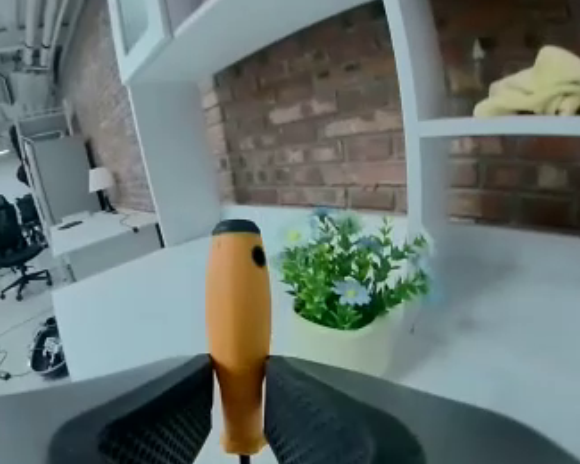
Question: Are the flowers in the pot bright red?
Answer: No, the flowers are pale blue.

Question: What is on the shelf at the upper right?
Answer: A crumpled yellow cloth-like item

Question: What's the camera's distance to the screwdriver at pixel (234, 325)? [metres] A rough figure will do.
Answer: 0.10 m.

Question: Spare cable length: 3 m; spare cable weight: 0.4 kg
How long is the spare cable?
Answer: 3 m

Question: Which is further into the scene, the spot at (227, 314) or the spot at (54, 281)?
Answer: The spot at (54, 281).

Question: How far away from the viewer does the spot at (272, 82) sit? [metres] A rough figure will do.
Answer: 0.70 m.

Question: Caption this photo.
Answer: Gripper holding an orange-handled tool near a potted plant

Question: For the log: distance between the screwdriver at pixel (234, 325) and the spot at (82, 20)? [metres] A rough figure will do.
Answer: 2.73 m.

